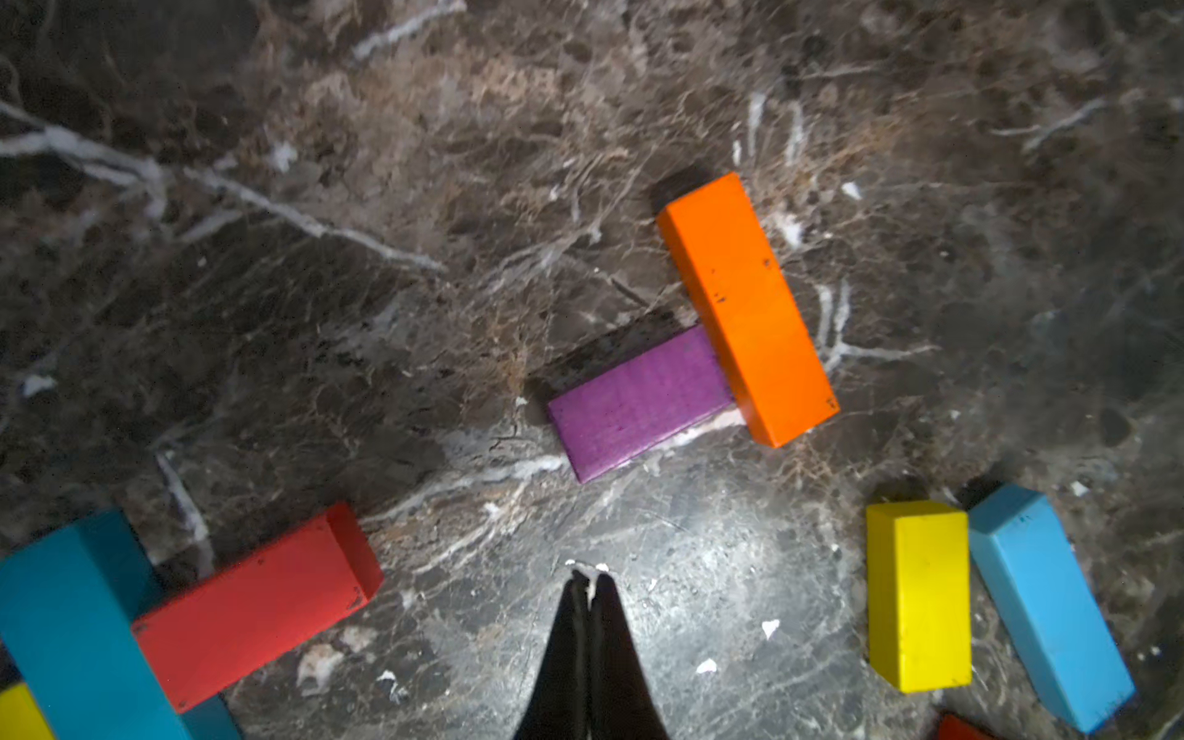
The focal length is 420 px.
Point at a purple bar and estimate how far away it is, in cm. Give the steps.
Position in the image: (636, 399)
Opposite edges: (563, 444), (718, 363)
Span in the image = √((718 − 563)² + (444 − 363)²) = 175 px
Physical span ≈ 5.9 cm
Depth = focal length × physical span ÷ span in the image = 420 × 5.9 ÷ 175 = 14.2 cm
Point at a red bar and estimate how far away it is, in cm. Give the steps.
Position in the image: (257, 605)
Opposite edges: (236, 563), (286, 652)
Span in the image = √((286 − 236)² + (652 − 563)²) = 102 px
Physical span ≈ 2.9 cm
Depth = focal length × physical span ÷ span in the image = 420 × 2.9 ÷ 102 = 11.9 cm
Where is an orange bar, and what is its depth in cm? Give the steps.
Position in the image: (747, 306)
Opposite edges: (694, 191), (802, 433)
Span in the image = √((802 − 694)² + (433 − 191)²) = 265 px
Physical span ≈ 8.8 cm
Depth = focal length × physical span ÷ span in the image = 420 × 8.8 ÷ 265 = 13.9 cm
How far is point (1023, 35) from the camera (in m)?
0.176
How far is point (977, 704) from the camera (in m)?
0.172
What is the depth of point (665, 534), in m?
0.155
